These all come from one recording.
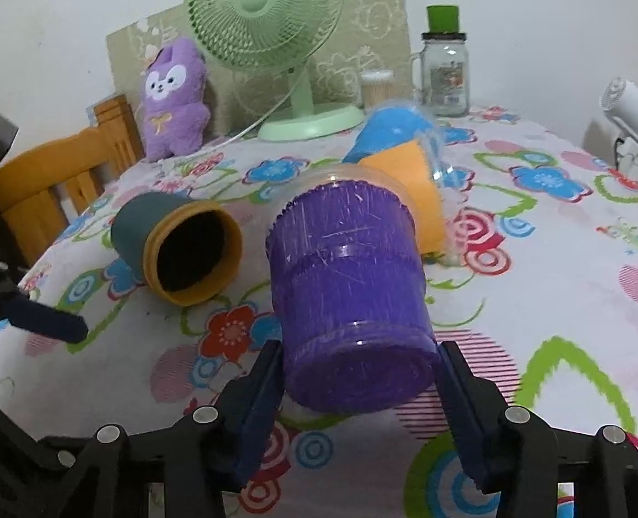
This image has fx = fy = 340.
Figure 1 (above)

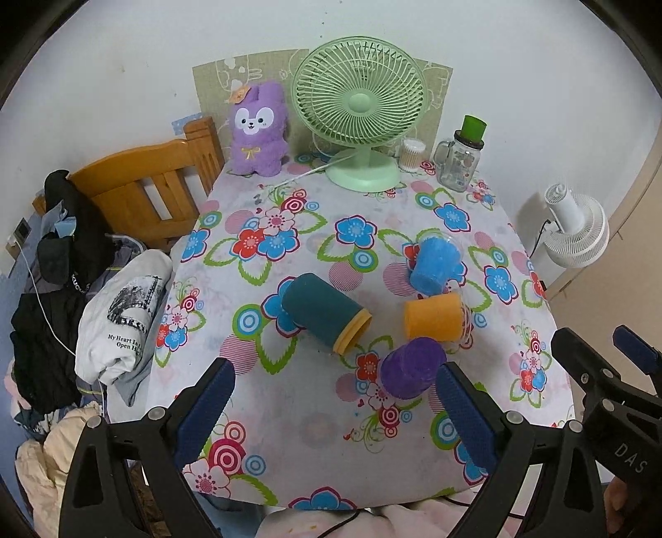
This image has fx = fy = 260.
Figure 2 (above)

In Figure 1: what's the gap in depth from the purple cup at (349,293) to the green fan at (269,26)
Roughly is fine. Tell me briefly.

by 251 millimetres

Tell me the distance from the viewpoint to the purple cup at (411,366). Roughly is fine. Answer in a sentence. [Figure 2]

The camera is 250 millimetres from the purple cup at (411,366).

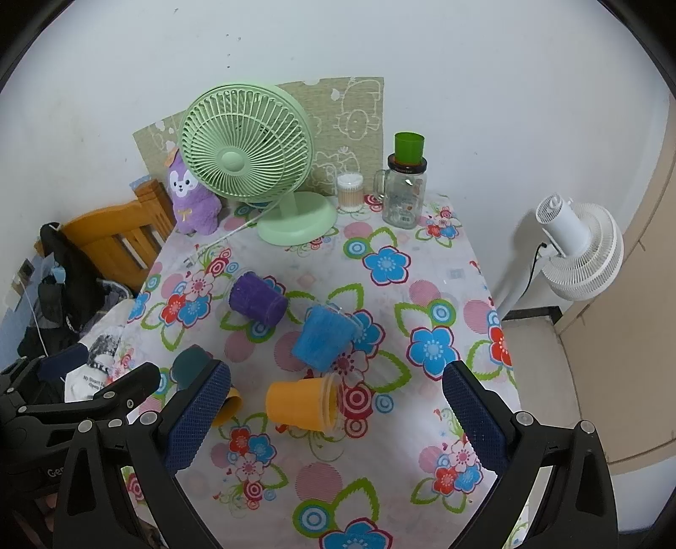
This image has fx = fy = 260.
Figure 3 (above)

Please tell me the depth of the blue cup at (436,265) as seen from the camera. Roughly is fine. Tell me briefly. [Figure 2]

349 millimetres, roughly.

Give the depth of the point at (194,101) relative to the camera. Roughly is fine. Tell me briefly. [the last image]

About 250 millimetres.

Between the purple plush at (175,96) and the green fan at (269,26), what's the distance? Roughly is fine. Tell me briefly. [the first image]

Looks like 238 millimetres.

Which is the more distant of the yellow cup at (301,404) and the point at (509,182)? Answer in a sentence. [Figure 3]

The point at (509,182) is more distant.

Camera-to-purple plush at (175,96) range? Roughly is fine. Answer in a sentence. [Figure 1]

The depth is 504 millimetres.

